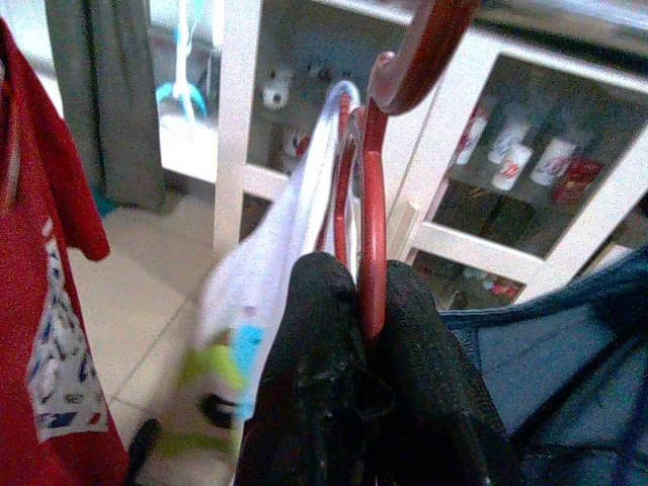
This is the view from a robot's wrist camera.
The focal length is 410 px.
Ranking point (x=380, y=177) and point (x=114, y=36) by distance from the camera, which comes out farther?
point (x=114, y=36)

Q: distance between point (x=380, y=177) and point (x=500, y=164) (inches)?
30.2 inches

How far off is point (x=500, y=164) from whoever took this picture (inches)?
30.2 inches

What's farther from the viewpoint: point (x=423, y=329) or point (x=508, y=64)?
point (x=508, y=64)

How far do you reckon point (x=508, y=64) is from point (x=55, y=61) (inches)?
38.0 inches

